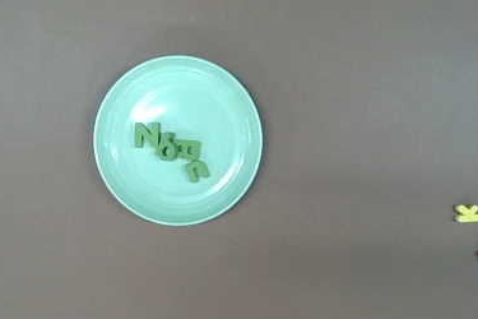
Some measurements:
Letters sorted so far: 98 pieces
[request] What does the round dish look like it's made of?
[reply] It looks like it's made of shiny, smooth plastic.
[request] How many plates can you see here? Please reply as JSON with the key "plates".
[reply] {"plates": 1}
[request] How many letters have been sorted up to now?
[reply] 98 pieces
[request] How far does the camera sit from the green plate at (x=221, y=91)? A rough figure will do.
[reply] 0.59 metres.
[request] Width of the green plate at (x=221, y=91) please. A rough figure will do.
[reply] 0.20 metres.
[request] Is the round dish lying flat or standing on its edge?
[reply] Lying flat
